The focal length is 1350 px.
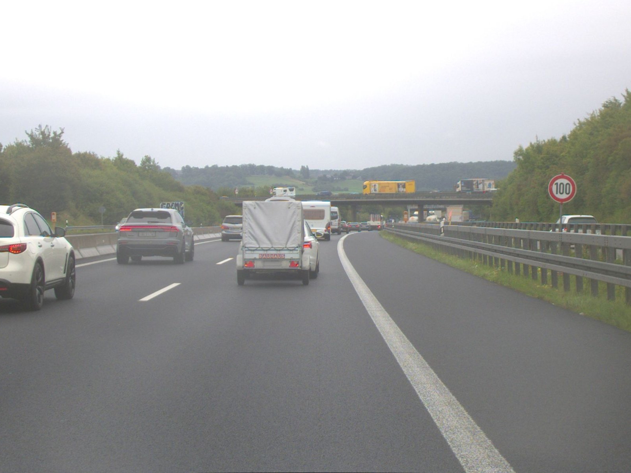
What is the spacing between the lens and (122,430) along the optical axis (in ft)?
31.2

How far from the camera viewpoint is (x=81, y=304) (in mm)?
21992

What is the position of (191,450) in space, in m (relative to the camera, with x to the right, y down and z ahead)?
(-0.80, 1.37, 8.72)

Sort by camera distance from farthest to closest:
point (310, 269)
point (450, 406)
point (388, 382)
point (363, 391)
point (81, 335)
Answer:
point (310, 269) → point (81, 335) → point (388, 382) → point (363, 391) → point (450, 406)

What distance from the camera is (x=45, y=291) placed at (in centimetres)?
2054

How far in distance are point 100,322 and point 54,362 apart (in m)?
5.19

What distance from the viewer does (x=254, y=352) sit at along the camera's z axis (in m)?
14.8

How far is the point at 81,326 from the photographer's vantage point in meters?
17.8

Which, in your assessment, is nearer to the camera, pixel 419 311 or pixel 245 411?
pixel 245 411

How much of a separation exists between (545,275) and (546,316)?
34.6 feet

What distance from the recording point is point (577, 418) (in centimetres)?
1013

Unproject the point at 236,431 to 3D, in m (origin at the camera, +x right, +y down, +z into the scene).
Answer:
(-0.55, 1.35, 9.41)

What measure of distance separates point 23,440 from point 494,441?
10.2 ft

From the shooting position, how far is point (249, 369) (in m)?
13.2

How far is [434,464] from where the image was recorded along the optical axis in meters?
8.25

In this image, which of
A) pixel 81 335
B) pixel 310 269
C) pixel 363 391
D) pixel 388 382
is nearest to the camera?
pixel 363 391

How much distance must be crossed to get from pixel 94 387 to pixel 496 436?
4148mm

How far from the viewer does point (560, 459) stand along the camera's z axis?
27.7 feet

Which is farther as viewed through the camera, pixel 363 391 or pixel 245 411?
pixel 363 391

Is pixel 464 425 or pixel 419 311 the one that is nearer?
pixel 464 425

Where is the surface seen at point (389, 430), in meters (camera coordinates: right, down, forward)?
(0.52, 1.36, 9.56)

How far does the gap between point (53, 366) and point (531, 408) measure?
4.98m

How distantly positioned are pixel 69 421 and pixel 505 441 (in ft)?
10.3
